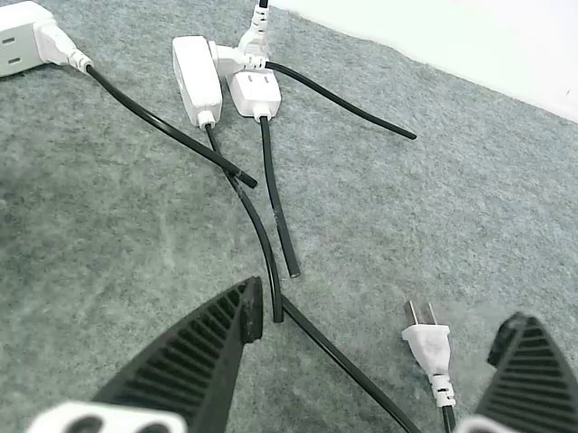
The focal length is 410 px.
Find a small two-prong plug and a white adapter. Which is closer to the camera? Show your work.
Small two-prong plug: at (426, 337), depth ≈ 19.5 cm
White adapter: at (195, 71), depth ≈ 23.7 cm
Compare the depths: 19.5 < 23.7
Closer to the camera: small two-prong plug
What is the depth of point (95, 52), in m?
0.26
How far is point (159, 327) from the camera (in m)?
0.18
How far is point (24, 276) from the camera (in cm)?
17.4
